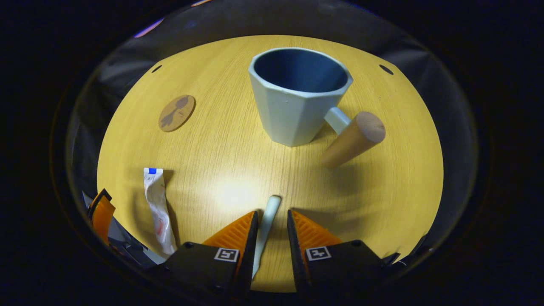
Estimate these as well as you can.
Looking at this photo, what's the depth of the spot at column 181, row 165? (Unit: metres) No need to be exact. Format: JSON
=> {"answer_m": 0.17}
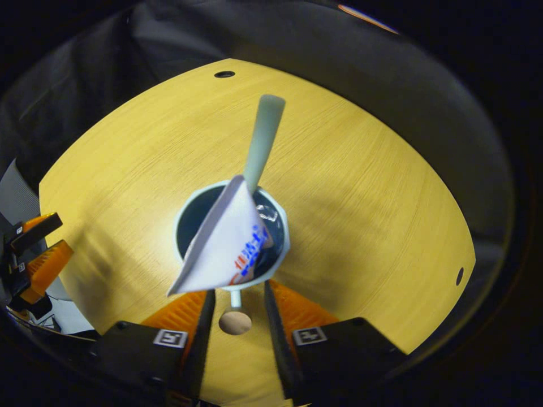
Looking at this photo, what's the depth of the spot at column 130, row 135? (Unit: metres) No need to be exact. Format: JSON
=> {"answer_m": 0.22}
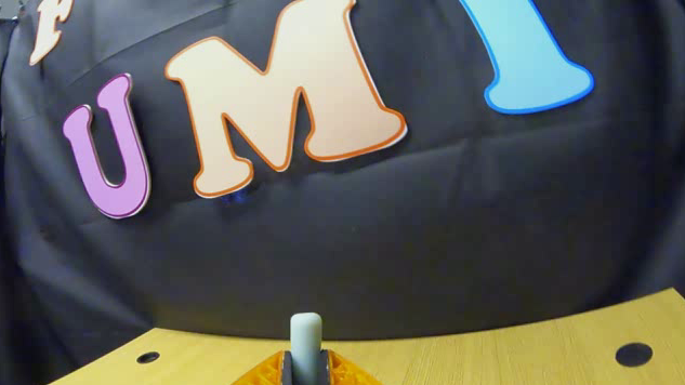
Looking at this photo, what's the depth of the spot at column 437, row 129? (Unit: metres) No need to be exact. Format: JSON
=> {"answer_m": 0.47}
